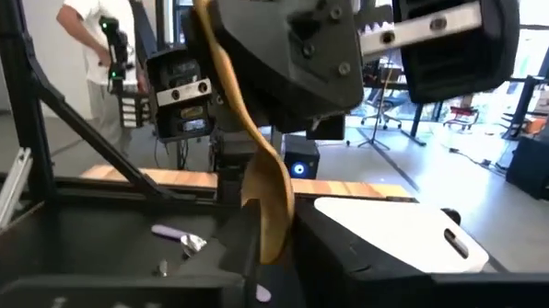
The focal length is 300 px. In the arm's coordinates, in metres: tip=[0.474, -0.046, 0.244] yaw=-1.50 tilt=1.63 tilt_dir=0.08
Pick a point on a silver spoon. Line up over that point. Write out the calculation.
Silver spoon: pixel (193, 243)
Spot straight below the gripper: (281, 214)
Offset right in the image ≈ -0.082 m
Offset up in the image ≈ 0.296 m (measured in the arm's xy plane; from this camera angle, the point appears below the landing spot)
Image right, in the arm's axes = (cos(yaw), sin(yaw)) = (cos(-1.50), sin(-1.50)) = (0.071, -0.997)
Image up, in the arm's axes = (-sin(yaw), cos(yaw)) = (0.997, 0.071)
Move = offset right × image right + offset up × image up = -0.082 × (0.071, -0.997) + 0.296 × (0.997, 0.071) = (0.289, 0.103) m
New position = tip + move = (0.474, -0.046) + (0.289, 0.103) = (0.763, 0.057) m
Length of the move = √(0.289² + 0.103²) = 0.307 m
Already lined up (within 0.02 m)? 0.307 ≥ 0.02, so no
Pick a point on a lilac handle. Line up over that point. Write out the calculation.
Lilac handle: pixel (160, 230)
Spot straight below the gripper: (281, 214)
Offset right in the image ≈ -0.146 m
Offset up in the image ≈ 0.342 m (measured in the arm's xy plane; from this camera angle, the point appears below the landing spot)
Image right, in the arm's axes = (cos(yaw), sin(yaw)) = (cos(-1.50), sin(-1.50)) = (0.071, -0.997)
Image up, in the arm's axes = (-sin(yaw), cos(yaw)) = (0.997, 0.071)
Move = offset right × image right + offset up × image up = -0.146 × (0.071, -0.997) + 0.342 × (0.997, 0.071) = (0.331, 0.170) m
New position = tip + move = (0.474, -0.046) + (0.331, 0.170) = (0.805, 0.124) m
Length of the move = √(0.331² + 0.170²) = 0.372 m
Already lined up (within 0.02 m)? 0.372 ≥ 0.02, so no
